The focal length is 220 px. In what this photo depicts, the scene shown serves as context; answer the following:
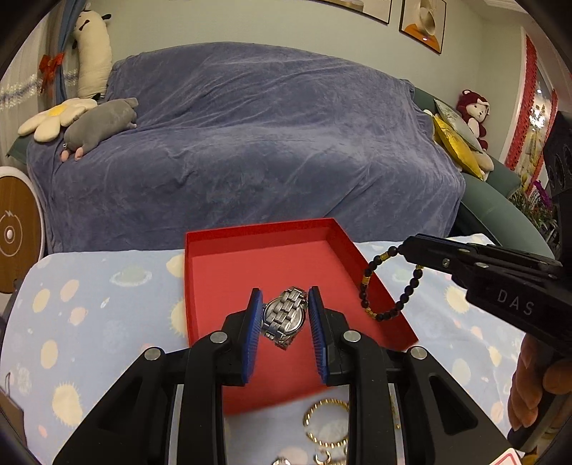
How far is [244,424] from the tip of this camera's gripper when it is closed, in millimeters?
160

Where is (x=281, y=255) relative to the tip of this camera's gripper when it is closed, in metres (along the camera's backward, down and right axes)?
(-0.224, -0.011, -0.009)

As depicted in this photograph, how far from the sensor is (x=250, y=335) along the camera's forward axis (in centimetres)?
8.3

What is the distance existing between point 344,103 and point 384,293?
114.7cm

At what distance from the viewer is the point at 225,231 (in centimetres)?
31.4

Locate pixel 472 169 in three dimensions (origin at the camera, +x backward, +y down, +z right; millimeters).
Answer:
(-1023, -466, 1214)

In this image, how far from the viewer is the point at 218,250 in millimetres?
331

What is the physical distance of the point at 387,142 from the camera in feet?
3.245

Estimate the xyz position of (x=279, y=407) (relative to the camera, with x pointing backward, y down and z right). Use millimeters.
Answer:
(-184, 174, -8)

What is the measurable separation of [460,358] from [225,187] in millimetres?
781

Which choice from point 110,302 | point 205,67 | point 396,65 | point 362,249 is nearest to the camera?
point 110,302

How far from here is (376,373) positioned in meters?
0.058

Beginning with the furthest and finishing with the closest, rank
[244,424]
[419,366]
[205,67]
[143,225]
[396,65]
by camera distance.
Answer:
1. [396,65]
2. [205,67]
3. [143,225]
4. [244,424]
5. [419,366]

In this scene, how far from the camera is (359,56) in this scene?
3.532ft

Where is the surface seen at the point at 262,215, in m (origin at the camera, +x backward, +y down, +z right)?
(-0.795, -0.090, -0.088)

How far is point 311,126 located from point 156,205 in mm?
777

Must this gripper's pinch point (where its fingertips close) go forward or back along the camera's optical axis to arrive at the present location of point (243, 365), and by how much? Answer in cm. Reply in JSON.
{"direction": "back", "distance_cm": 6.1}

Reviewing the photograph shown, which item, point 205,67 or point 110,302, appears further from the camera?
point 205,67

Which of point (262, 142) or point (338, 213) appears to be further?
point (338, 213)

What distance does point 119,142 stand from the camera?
659mm

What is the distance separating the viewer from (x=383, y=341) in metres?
0.255

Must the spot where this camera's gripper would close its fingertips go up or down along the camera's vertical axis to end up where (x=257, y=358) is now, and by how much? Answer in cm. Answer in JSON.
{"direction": "down", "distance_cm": 9.8}

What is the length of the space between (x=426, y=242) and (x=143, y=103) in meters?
1.392

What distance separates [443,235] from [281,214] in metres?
0.906

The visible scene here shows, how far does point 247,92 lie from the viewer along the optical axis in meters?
0.894

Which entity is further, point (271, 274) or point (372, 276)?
point (271, 274)

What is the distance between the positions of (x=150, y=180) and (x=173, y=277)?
0.544 metres
